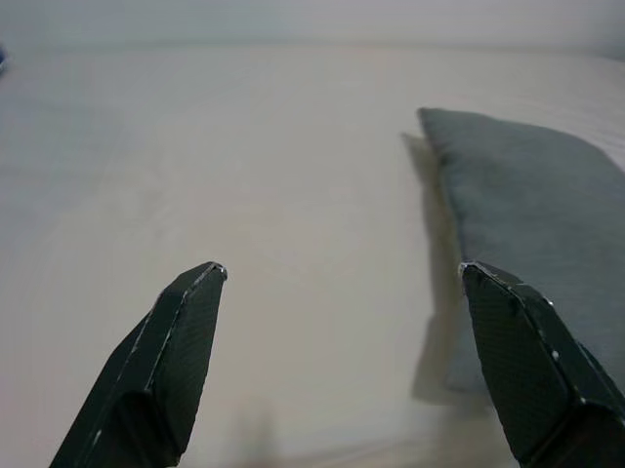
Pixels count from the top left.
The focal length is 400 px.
depth to the pillow @ (526, 205):
39 cm
the point at (555, 189) depth from viewpoint:
41 cm
the point at (244, 58) distance from lens:
81 cm
the point at (548, 65) z-depth:
93 cm
dist the pillow @ (526, 205) to the point at (548, 65):
73 cm
estimated depth of the point at (295, 174):
54 cm
camera depth of the point at (387, 230):
47 cm
the point at (405, 413) vs the point at (412, 223) nearer:
the point at (405, 413)
